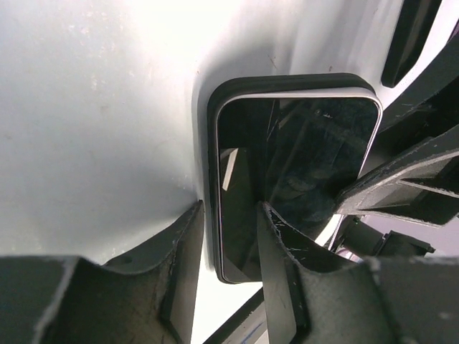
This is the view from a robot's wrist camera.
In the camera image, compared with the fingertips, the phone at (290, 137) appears higher.
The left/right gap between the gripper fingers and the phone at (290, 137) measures 2.9 centimetres to the right.
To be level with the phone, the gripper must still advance 1.3 centimetres.
